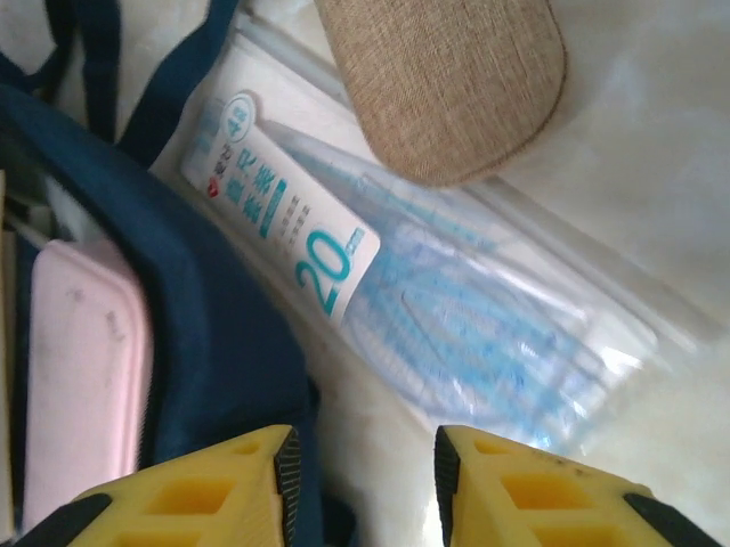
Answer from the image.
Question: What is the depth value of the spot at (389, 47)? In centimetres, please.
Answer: Depth: 12.7 cm.

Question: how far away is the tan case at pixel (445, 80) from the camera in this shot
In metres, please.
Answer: Estimated at 0.120 m.

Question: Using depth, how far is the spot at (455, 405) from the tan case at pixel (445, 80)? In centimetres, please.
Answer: It's about 10.5 cm.

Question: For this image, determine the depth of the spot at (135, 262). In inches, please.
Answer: Maybe 6.8 in.

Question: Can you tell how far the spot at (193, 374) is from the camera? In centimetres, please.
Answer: 14.9 cm or so.

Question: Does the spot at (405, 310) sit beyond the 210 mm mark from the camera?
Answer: no

